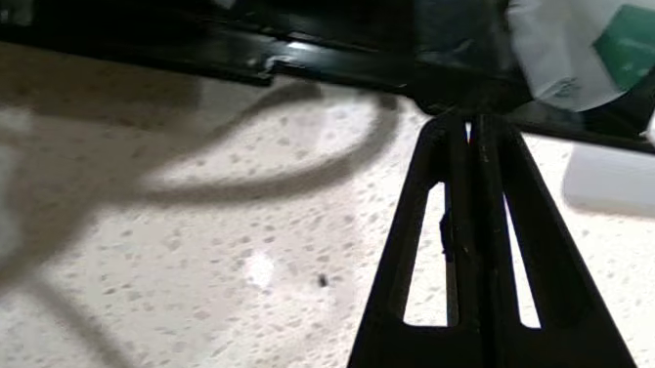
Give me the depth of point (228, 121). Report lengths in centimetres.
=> 23.8 cm
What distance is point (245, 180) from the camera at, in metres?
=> 0.249 m
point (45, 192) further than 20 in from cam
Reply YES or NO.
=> NO
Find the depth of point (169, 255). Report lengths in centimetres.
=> 25.9 cm
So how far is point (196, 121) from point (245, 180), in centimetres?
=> 2.9 cm
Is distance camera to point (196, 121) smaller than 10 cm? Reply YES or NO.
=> NO
